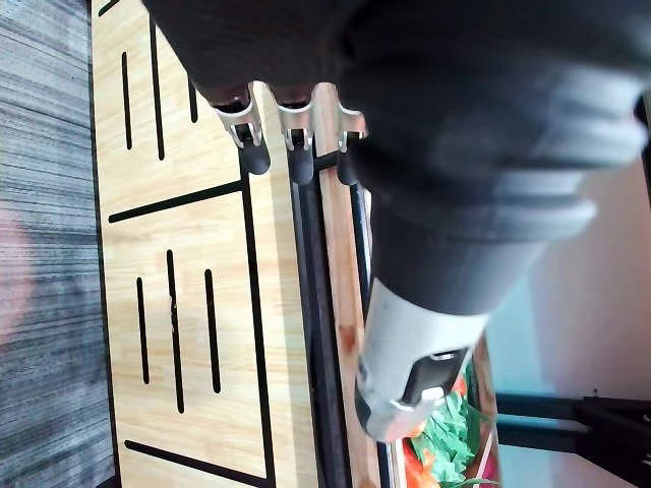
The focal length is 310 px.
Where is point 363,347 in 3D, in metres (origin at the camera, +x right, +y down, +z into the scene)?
(0.009, 0.028, 0.090)

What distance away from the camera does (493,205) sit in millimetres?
52

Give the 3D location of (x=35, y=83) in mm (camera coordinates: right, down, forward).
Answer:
(-645, -365, 654)

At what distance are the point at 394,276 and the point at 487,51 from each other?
4.3 cm

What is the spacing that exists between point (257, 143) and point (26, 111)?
0.803 m

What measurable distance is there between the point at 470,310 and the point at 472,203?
26 millimetres

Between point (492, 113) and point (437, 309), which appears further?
point (437, 309)

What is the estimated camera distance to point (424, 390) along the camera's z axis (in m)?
0.083

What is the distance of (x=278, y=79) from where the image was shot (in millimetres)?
77

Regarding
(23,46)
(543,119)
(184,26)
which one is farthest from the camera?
(23,46)

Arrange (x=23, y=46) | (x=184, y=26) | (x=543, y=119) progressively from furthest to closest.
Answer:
1. (x=23, y=46)
2. (x=184, y=26)
3. (x=543, y=119)

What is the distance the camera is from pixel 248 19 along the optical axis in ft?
0.198

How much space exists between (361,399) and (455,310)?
0.161ft

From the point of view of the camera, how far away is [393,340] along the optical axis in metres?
0.076

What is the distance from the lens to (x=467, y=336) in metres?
0.072

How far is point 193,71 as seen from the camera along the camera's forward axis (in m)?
0.083

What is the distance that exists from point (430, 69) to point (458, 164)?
15 millimetres

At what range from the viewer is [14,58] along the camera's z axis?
24.98 inches

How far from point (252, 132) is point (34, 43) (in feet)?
2.965

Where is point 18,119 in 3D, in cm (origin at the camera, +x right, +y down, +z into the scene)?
(-64.6, -27.4, 62.1)

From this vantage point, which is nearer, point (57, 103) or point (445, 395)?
point (445, 395)

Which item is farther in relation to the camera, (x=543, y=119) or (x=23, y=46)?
(x=23, y=46)

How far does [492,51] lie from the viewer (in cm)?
4.1
